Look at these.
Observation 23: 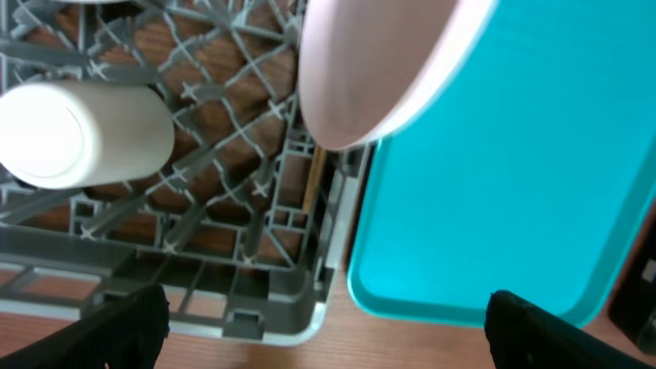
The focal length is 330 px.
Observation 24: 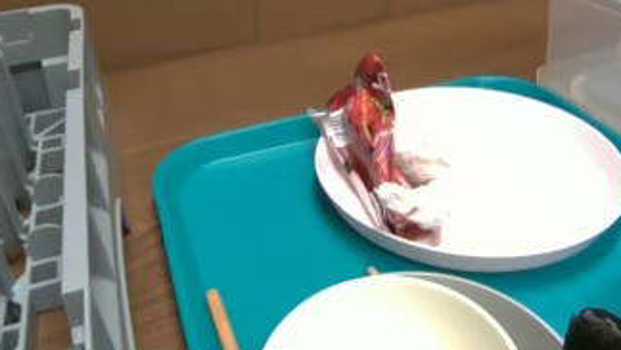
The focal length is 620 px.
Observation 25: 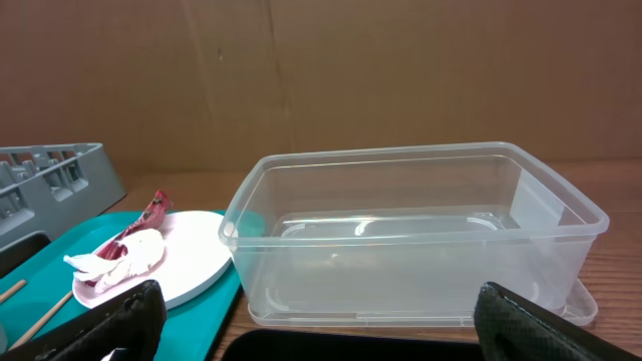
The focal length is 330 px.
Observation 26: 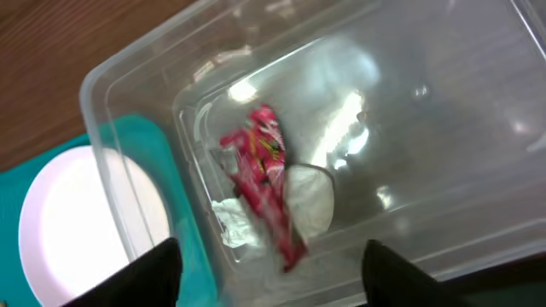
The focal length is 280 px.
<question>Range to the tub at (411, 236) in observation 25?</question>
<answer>Its depth is about 25.2 cm.</answer>
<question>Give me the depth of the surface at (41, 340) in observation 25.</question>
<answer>6.1 cm.</answer>
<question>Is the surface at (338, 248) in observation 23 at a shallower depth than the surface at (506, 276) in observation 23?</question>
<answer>Yes</answer>
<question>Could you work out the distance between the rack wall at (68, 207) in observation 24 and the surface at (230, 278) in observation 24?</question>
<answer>Around 12.6 cm.</answer>
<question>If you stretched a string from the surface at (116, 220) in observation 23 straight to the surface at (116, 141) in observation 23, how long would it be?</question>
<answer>About 8.1 cm apart.</answer>
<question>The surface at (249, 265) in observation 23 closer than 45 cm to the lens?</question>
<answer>Yes</answer>
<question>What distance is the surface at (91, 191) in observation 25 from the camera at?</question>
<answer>54.3 cm.</answer>
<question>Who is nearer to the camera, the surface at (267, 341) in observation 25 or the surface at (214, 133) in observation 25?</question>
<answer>That would be the surface at (267, 341) in observation 25.</answer>
